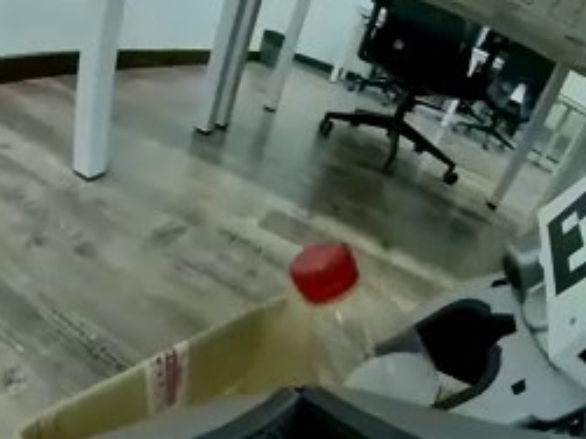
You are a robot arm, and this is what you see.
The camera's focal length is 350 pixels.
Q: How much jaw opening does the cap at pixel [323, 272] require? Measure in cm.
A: 3
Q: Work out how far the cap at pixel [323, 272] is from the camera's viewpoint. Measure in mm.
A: 156
